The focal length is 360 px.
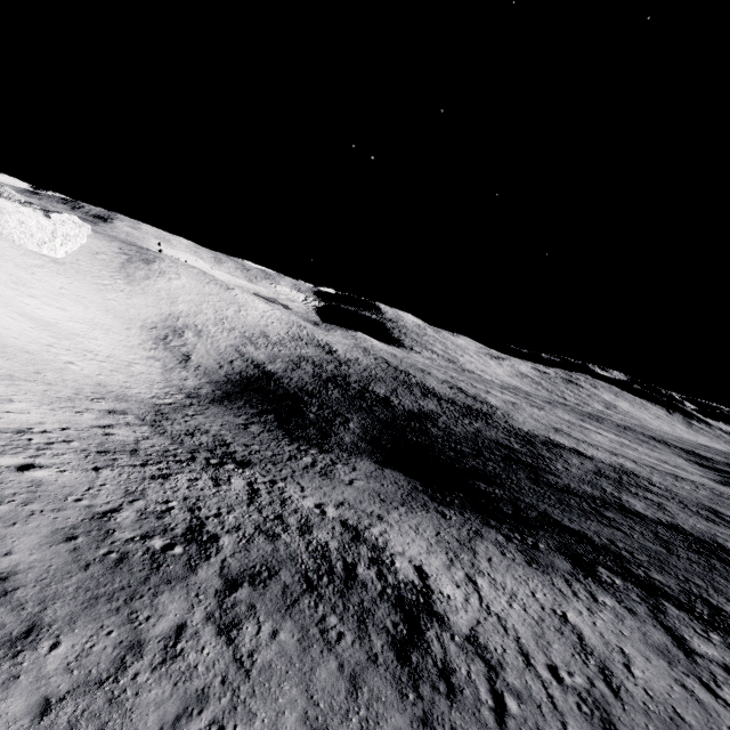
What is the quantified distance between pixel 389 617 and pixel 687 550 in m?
30.8

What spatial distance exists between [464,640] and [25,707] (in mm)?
12653

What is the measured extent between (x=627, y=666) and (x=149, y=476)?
24.5 metres

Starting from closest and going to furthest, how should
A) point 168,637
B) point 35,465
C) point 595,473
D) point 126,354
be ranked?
point 168,637 → point 35,465 → point 595,473 → point 126,354

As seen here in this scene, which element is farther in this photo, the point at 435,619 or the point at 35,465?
the point at 35,465

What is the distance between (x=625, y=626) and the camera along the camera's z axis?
17359 mm

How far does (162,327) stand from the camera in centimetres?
7056

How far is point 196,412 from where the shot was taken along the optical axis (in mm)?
45031

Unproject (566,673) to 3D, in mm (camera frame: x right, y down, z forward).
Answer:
(7213, 11055, 13078)

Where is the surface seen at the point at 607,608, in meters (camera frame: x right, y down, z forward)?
(12.44, 12.50, 18.73)

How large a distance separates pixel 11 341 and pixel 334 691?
46.5 metres

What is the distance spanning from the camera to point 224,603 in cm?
1204

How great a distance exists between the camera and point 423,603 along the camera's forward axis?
15281 millimetres

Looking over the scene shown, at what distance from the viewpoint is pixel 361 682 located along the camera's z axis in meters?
10.4

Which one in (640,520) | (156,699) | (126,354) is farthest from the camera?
(126,354)

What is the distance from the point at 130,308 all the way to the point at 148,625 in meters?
73.1

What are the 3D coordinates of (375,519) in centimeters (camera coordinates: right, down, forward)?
(71, 1020, 2408)

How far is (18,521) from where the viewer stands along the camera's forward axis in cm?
1305

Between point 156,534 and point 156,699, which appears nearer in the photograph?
point 156,699

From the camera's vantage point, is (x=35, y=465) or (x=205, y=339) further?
(x=205, y=339)

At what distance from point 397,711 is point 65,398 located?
35.6 m

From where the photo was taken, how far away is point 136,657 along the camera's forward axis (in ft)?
30.1

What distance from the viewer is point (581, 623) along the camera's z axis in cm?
1677
